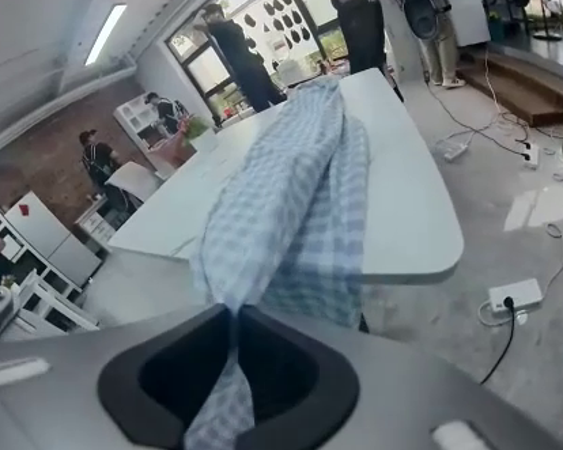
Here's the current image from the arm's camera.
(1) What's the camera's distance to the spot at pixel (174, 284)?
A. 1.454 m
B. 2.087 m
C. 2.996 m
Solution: A.
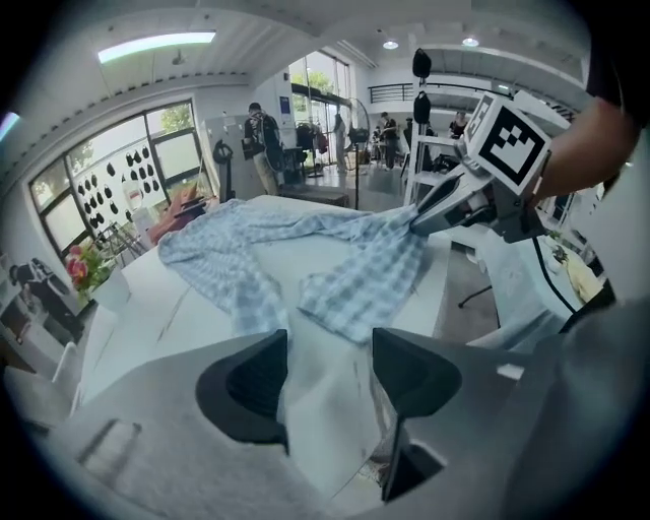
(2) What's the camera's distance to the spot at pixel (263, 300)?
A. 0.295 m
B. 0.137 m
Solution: B.
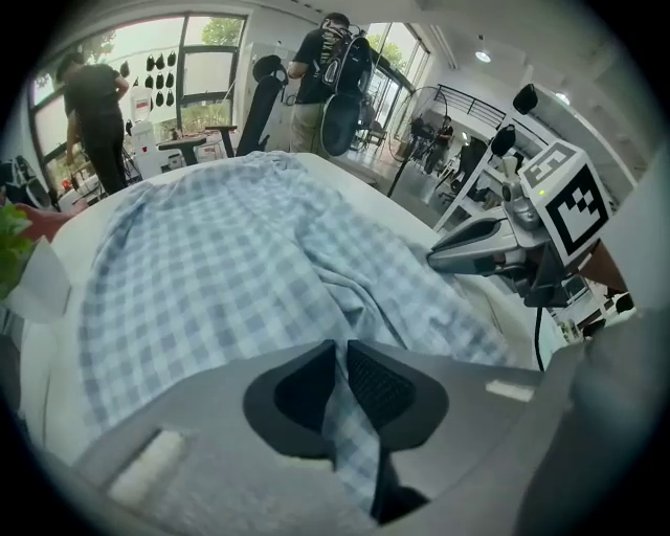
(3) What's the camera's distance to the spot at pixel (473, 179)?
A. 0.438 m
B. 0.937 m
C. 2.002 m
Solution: B.
